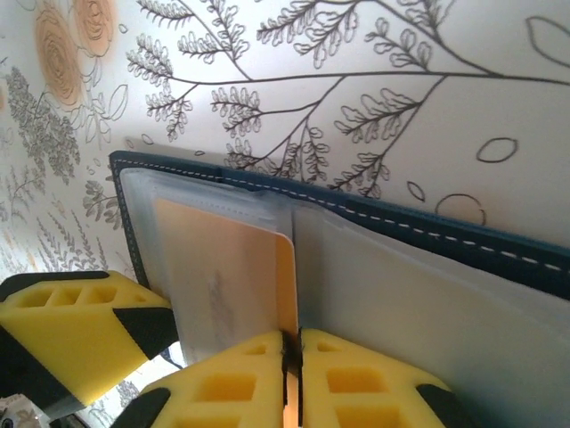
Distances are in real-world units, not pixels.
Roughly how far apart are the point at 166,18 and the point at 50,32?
0.084m

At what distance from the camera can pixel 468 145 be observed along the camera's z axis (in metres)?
0.063

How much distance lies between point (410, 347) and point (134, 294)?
0.105m

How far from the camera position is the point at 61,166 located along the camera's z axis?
0.187 m

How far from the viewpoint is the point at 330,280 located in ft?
0.275

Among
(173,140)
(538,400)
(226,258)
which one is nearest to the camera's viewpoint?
(538,400)

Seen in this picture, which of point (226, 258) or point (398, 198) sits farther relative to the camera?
point (226, 258)

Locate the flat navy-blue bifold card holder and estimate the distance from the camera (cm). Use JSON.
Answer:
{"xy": [445, 239], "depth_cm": 6.4}

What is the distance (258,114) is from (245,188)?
0.020 metres

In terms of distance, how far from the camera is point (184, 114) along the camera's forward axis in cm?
11.0

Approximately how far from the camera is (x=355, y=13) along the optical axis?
6.8cm

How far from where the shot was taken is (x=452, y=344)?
0.068m

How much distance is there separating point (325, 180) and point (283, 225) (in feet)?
0.049

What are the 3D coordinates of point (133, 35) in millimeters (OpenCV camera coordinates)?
(-51, -59, 113)

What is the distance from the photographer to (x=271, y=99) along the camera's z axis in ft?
0.285

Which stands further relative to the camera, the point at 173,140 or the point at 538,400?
the point at 173,140

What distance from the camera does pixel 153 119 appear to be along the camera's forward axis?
0.121m

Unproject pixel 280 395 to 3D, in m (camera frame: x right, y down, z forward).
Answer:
(-0.001, 0.032, 0.061)
